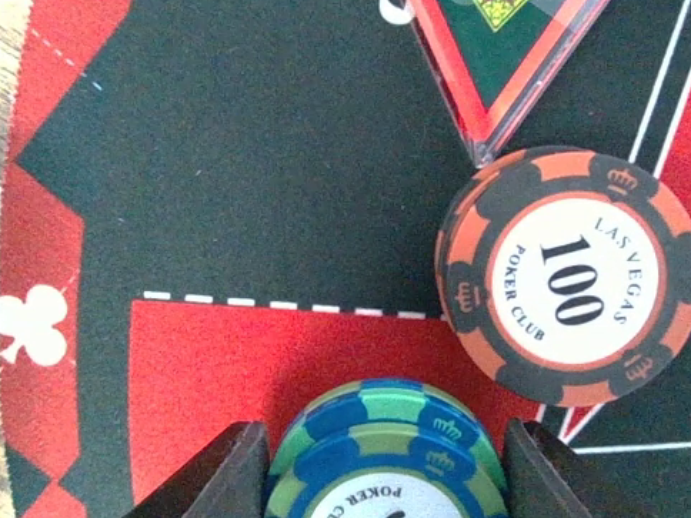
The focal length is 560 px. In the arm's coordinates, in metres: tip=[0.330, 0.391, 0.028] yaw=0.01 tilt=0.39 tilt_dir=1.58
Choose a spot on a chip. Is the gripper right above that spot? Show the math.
Chip: at (383, 508)
Going straight down, the gripper lands at: (384, 453)
Gap right in the image ≈ 0.000 m
Gap up in the image ≈ -0.004 m
Image right, in the arm's axes = (cos(yaw), sin(yaw)) = (cos(0.01), sin(0.01)) = (1.000, 0.010)
Image up, in the arm's axes = (-sin(yaw), cos(yaw)) = (-0.010, 1.000)
Move = gap right · image right + gap up · image up = 0.000 · (1.000, 0.010) + (-0.004) · (-0.010, 1.000) = (0.000, -0.004) m
Target = tip + move = (0.330, 0.391) + (0.000, -0.004) = (0.330, 0.387) m
Length of the move = √(0.000² + (-0.004)²) = 0.004 m
Lined up (within 0.02 m)? 0.004 < 0.02, so yes
